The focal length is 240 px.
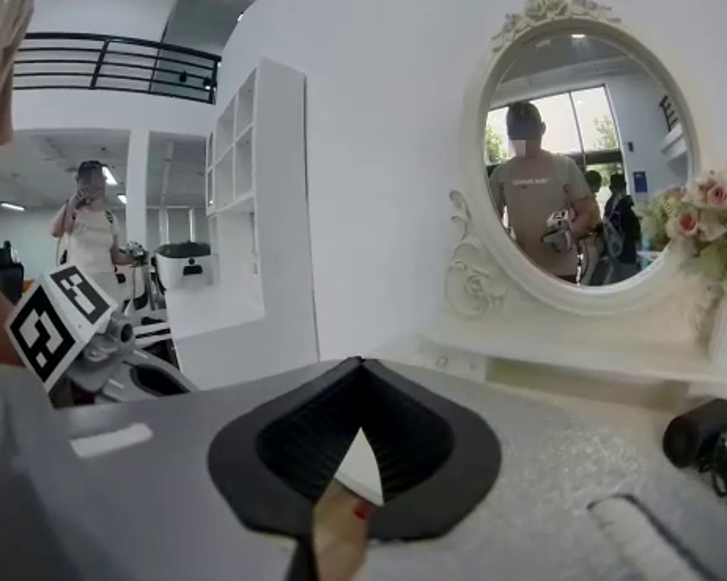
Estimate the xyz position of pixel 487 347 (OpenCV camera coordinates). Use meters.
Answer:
(0.237, 0.115, 0.437)

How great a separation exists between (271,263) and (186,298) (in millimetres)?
810

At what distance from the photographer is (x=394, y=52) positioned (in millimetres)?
520

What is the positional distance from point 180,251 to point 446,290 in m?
2.079

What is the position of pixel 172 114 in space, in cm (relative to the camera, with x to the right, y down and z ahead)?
(-225.9, -194.4, 182.1)

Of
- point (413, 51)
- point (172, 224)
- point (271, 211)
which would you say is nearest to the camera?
point (413, 51)

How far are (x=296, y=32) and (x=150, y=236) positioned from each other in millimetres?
3846

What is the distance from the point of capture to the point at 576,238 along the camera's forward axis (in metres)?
0.385

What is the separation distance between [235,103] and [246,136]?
0.956 ft

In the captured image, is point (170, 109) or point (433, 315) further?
point (170, 109)

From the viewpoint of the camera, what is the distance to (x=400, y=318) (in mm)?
754

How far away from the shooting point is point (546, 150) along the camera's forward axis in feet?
1.226

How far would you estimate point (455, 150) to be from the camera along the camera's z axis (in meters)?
0.497

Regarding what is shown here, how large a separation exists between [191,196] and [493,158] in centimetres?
456.0

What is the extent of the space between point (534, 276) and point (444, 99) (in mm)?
484

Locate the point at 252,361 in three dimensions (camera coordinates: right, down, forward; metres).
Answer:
(-0.453, 0.303, 0.936)

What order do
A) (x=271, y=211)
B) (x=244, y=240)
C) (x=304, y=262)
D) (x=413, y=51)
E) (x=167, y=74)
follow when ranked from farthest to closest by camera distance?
(x=167, y=74), (x=244, y=240), (x=304, y=262), (x=271, y=211), (x=413, y=51)

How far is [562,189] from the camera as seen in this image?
37.9 centimetres

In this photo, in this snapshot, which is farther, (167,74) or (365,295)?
(167,74)

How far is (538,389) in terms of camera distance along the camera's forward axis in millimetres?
407

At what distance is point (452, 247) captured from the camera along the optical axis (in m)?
0.563

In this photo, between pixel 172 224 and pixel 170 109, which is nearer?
pixel 170 109

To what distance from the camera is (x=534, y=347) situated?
15.80 inches
